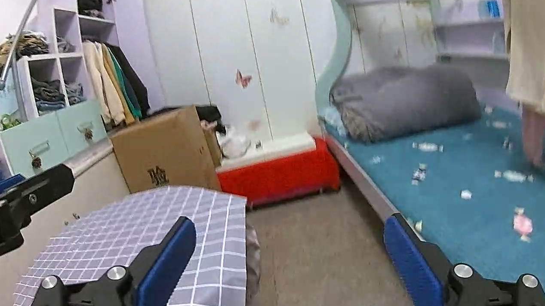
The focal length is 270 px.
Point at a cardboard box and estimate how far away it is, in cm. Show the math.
Position in the image: (210, 136)
Edges: (209, 129), (219, 165)
Size in pixels = √((219 − 209)² + (165 − 129)²) = 37 px
Real size ≈ 25.1 cm
Distance = focal length × real size ÷ size in pixels = 270 × 25.1 ÷ 37 = 183.2 cm
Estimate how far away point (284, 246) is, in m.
1.406
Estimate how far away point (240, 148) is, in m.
1.811
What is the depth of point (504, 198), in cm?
66.5
